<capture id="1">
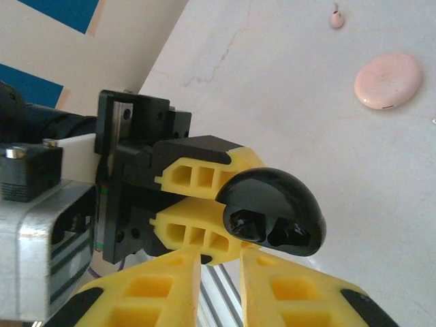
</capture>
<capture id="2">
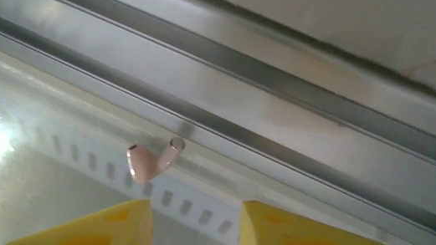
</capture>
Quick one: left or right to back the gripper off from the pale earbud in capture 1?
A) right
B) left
B
